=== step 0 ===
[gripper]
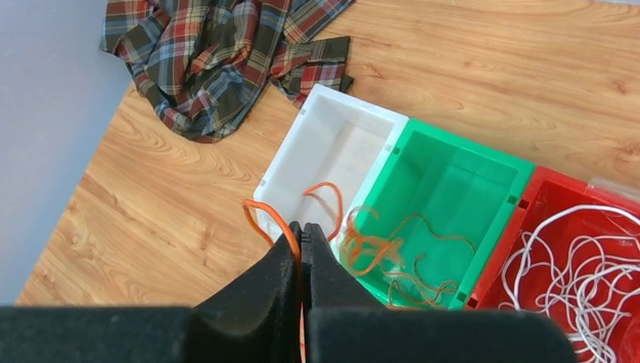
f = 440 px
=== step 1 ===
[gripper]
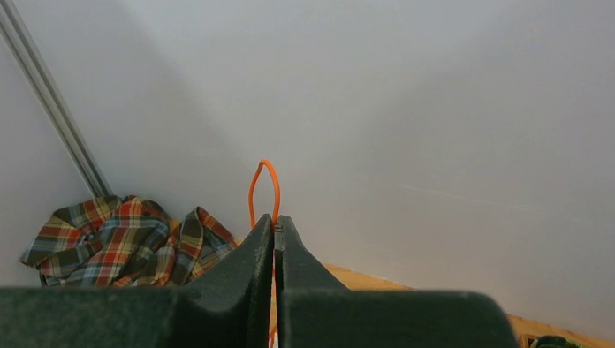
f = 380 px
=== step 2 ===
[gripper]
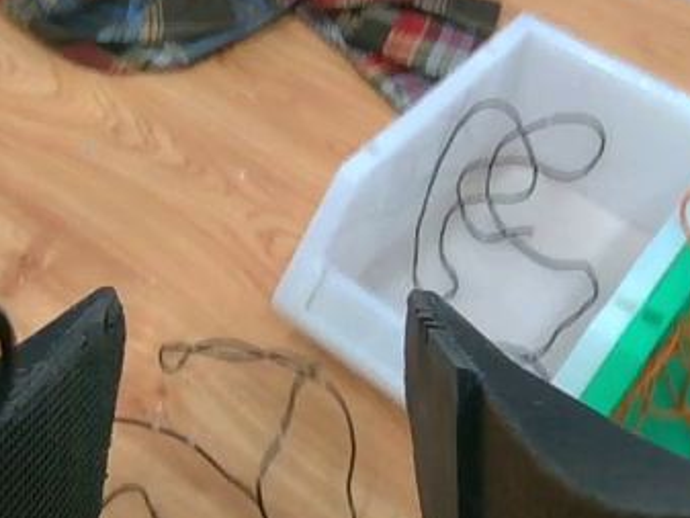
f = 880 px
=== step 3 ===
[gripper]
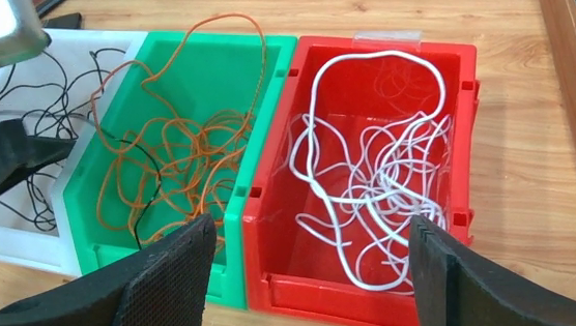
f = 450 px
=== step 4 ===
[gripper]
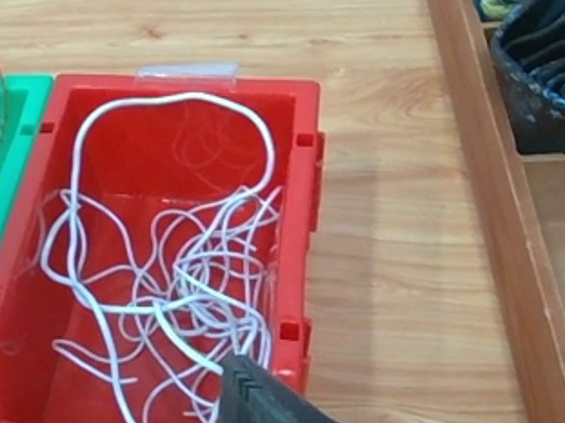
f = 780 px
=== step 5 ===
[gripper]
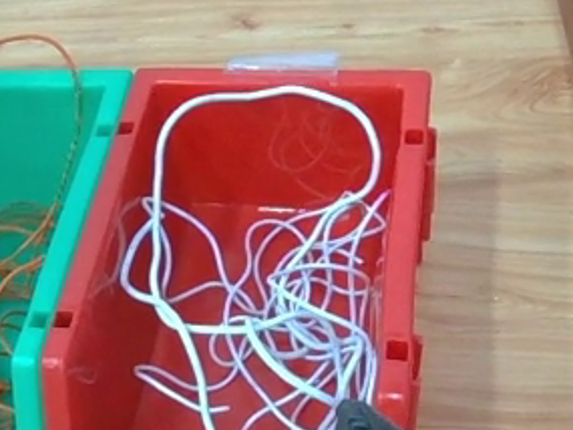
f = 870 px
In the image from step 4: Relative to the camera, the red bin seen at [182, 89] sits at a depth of 35.0cm.
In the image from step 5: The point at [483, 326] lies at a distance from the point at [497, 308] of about 1.1cm.
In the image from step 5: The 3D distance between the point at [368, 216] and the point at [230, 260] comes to 7.9cm.
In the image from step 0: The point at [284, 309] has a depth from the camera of 8.1cm.
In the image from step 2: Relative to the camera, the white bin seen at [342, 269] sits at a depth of 38.4cm.
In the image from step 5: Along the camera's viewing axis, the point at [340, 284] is 36.6cm out.
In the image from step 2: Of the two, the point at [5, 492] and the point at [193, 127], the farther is the point at [193, 127].
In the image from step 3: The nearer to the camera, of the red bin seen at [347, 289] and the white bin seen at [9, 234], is the red bin.
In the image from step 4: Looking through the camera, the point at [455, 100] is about 44.1cm away.
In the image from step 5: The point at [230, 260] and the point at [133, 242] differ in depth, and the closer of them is the point at [133, 242].
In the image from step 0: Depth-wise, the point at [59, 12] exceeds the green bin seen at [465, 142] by 30.3cm.
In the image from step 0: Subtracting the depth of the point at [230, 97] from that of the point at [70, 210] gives 13.7cm.
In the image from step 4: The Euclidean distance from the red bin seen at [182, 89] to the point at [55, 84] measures 6.0cm.
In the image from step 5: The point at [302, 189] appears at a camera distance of 39.8cm.
